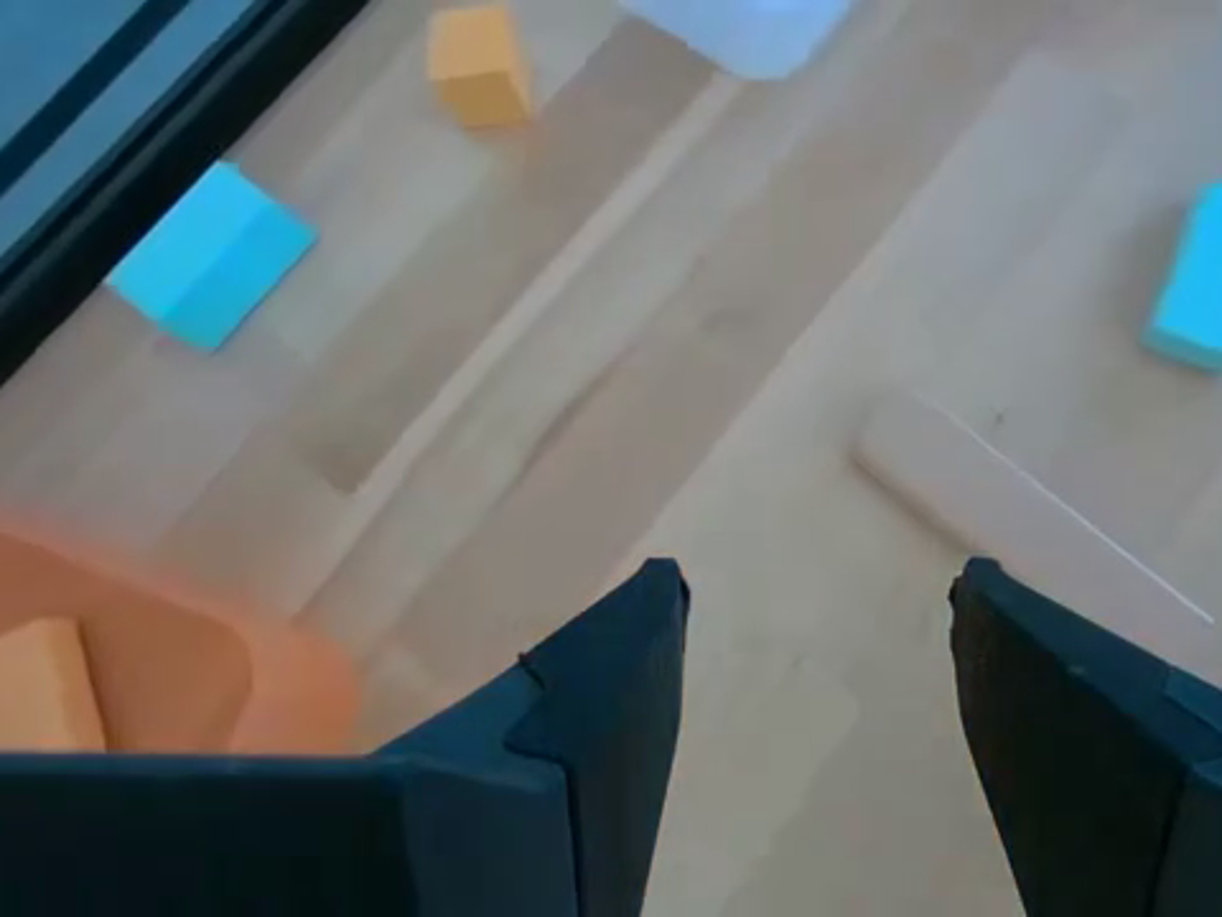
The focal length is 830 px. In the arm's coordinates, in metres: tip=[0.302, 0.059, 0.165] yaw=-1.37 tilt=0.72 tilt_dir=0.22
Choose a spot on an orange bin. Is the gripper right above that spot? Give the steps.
Orange bin: pixel (143, 635)
Spot straight below the gripper: (777, 715)
Error right in the image ≈ -0.224 m
Error up in the image ≈ 0.027 m
Image right, in the arm's axes = (cos(yaw), sin(yaw)) = (cos(-1.37), sin(-1.37)) = (0.199, -0.980)
Image up, in the arm's axes = (-sin(yaw), cos(yaw)) = (0.980, 0.199)
Move = error right * image right + error up * image up = -0.224 * (0.199, -0.980) + 0.027 * (0.980, 0.199) = (-0.018, 0.225) m
Goal = tip + move = (0.302, 0.059) + (-0.018, 0.225) = (0.284, 0.284) m
Length of the move = sqrt((-0.018)^2 + 0.225^2) = 0.226 m
Lined up (within 0.02 m)? 0.226 >= 0.02, so no
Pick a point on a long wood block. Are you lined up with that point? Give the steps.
Long wood block: pixel (1032, 520)
Spot straight below the gripper: (777, 715)
Error right in the image ≈ 0.085 m
Error up in the image ≈ 0.060 m
Image right, in the arm's axes = (cos(yaw), sin(yaw)) = (cos(-1.37), sin(-1.37)) = (0.199, -0.980)
Image up, in the arm's axes = (-sin(yaw), cos(yaw)) = (0.980, 0.199)
Move = error right * image right + error up * image up = 0.085 * (0.199, -0.980) + 0.060 * (0.980, 0.199) = (0.076, -0.071) m
Goal = tip + move = (0.302, 0.059) + (0.076, -0.071) = (0.378, -0.012) m
Length of the move = sqrt(0.076^2 + (-0.071)^2) = 0.104 m
Lined up (within 0.02 m)? 0.104 >= 0.02, so no
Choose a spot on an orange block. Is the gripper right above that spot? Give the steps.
Orange block: pixel (34, 686)
Spot straight below the gripper: (777, 715)
Error right in the image ≈ -0.244 m
Error up in the image ≈ 0.008 m
Image right, in the arm's axes = (cos(yaw), sin(yaw)) = (cos(-1.37), sin(-1.37)) = (0.199, -0.980)
Image up, in the arm's axes = (-sin(yaw), cos(yaw)) = (0.980, 0.199)
Move = error right * image right + error up * image up = -0.244 * (0.199, -0.980) + 0.008 * (0.980, 0.199) = (-0.041, 0.241) m
Goal = tip + move = (0.302, 0.059) + (-0.041, 0.241) = (0.261, 0.300) m
Length of the move = sqrt((-0.041)^2 + 0.241^2) = 0.244 m
Lined up (within 0.02 m)? 0.244 >= 0.02, so no
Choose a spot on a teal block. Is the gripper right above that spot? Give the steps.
Teal block: pixel (1220, 271)
Spot straight below the gripper: (777, 715)
Error right in the image ≈ 0.150 m
Error up in the image ≈ 0.138 m
Image right, in the arm's axes = (cos(yaw), sin(yaw)) = (cos(-1.37), sin(-1.37)) = (0.199, -0.980)
Image up, in the arm's axes = (-sin(yaw), cos(yaw)) = (0.980, 0.199)
Move = error right * image right + error up * image up = 0.150 * (0.199, -0.980) + 0.138 * (0.980, 0.199) = (0.165, -0.120) m
Goal = tip + move = (0.302, 0.059) + (0.165, -0.120) = (0.467, -0.061) m
Length of the move = sqrt(0.165^2 + (-0.120)^2) = 0.204 m
Lined up (within 0.02 m)? 0.204 >= 0.02, so no
